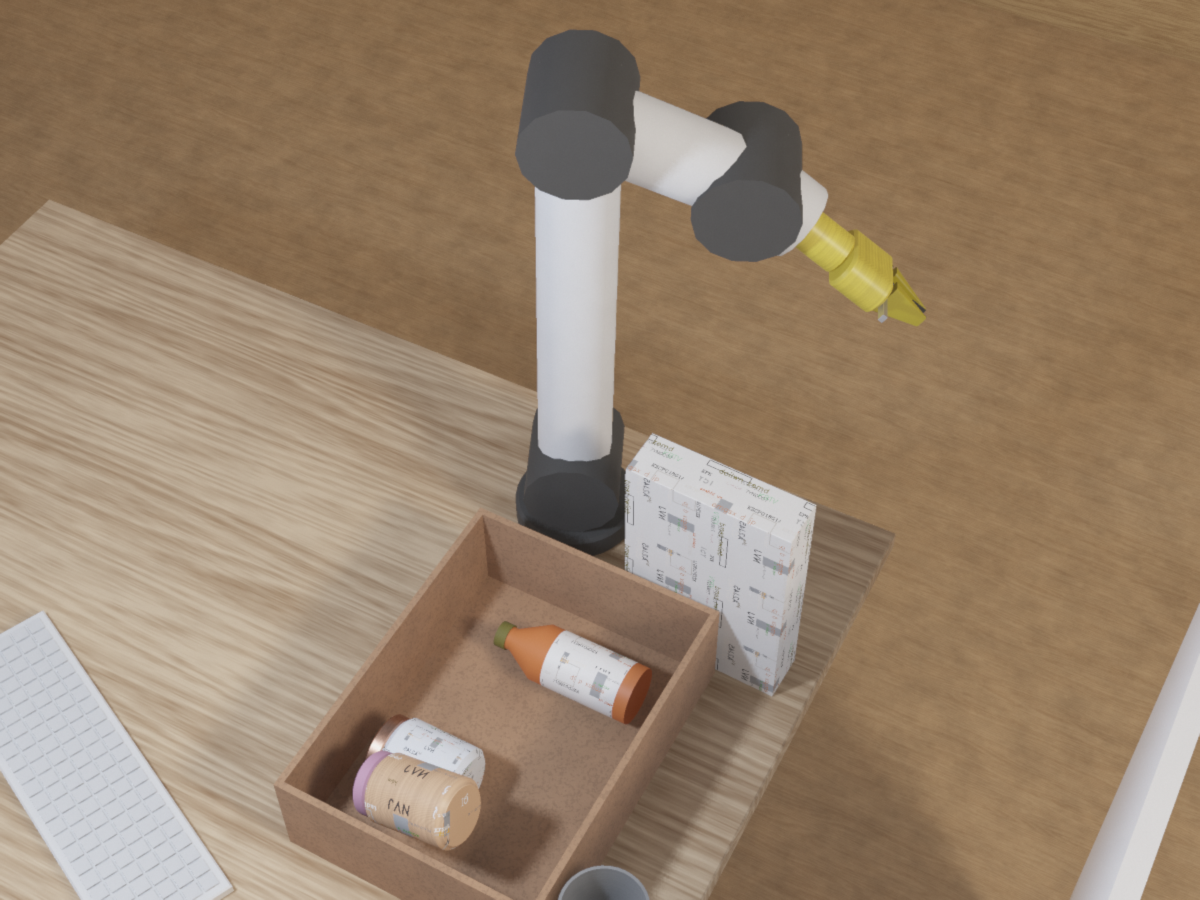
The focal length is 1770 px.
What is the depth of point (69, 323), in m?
2.354
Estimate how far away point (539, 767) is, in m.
1.917
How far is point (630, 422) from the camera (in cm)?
349.2
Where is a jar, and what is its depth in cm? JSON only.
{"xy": [417, 799], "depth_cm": 172.7}
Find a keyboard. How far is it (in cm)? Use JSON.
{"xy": [91, 780], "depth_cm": 189.4}
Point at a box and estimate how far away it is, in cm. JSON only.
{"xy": [722, 552], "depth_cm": 183.2}
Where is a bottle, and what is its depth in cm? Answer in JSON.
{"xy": [578, 669], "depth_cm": 192.3}
